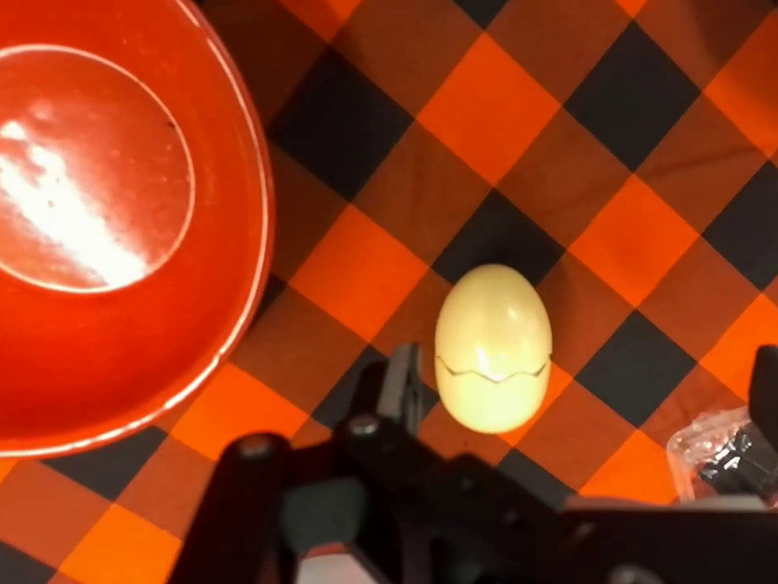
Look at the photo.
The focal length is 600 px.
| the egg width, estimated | 4.1 centimetres |
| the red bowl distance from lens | 20.1 centimetres |
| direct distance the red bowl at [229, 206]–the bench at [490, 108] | 9.9 centimetres |
